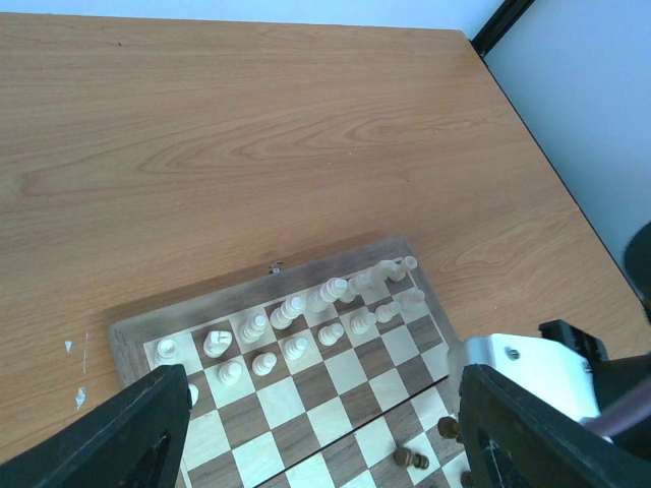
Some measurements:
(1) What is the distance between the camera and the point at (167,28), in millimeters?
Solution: Maybe 454 mm.
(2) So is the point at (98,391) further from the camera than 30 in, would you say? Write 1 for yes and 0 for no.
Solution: 0
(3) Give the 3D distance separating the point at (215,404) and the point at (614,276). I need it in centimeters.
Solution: 58.5 cm or so.
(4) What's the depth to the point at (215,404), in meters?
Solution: I'd estimate 0.287 m.
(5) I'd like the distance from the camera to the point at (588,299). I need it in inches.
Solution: 20.8 in.
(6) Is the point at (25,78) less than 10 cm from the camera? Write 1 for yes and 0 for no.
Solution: 0
